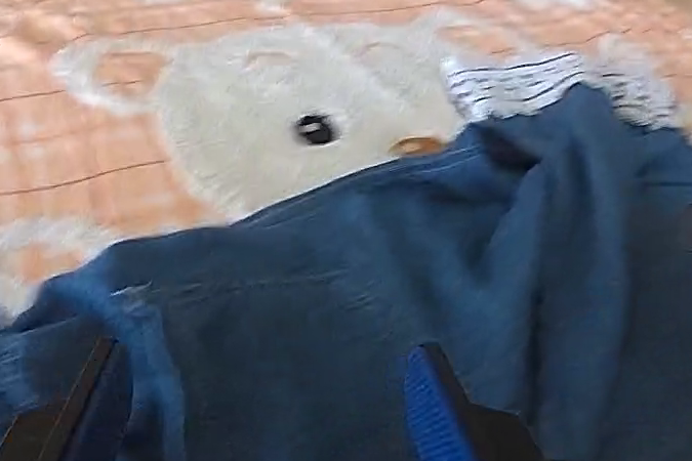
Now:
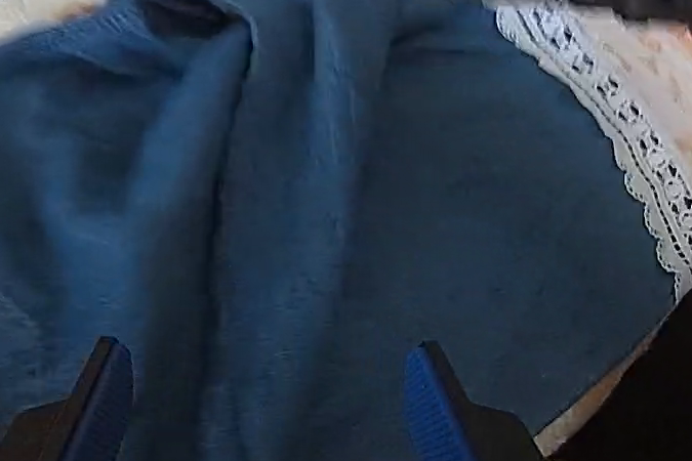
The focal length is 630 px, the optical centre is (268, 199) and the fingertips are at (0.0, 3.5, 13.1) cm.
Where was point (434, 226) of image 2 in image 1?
[668, 312]
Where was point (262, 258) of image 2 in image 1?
[568, 325]
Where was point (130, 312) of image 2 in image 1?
[501, 355]
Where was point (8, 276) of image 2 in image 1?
[421, 325]
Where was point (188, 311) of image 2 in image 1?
[527, 357]
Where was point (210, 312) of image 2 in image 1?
[537, 358]
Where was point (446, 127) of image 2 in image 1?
[672, 241]
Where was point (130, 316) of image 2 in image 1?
[501, 355]
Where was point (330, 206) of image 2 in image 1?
[610, 295]
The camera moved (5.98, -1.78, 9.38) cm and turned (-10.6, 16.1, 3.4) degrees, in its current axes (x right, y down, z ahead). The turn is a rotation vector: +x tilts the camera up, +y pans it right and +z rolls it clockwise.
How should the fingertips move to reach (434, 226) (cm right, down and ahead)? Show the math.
Same point in image 1: (668, 312)
Lens distortion: too large to triangulate
Depth by eye ~ 22.0 cm
Right of the camera = (x - centre x) * depth / focal length = (434 - 268) * 22.0 / 630 = 5.8 cm
Down from the camera = (y - centre y) * depth / focal length = (226 - 199) * 22.0 / 630 = 0.9 cm
From the fingertips = (right, down, depth) - fingertips = (5.8, 0.9, 22.0) - (0.0, 3.5, 13.1) = (5.8, -2.6, 8.9) cm
Would closing now pinch that exact spot? no
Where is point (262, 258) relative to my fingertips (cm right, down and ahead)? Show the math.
Same point in image 1: (568, 325)
Lens distortion: too large to triangulate
Depth by eye ~ 18.5 cm
Right of the camera = (x - centre x) * depth / focal length = (262 - 268) * 18.5 / 630 = -0.2 cm
Down from the camera = (y - centre y) * depth / focal length = (258 - 199) * 18.5 / 630 = 1.7 cm
From the fingertips = (right, down, depth) - fingertips = (-0.2, 1.7, 18.5) - (0.0, 3.5, 13.1) = (-0.2, -1.8, 5.4) cm
Would closing now pinch that exact spot? no
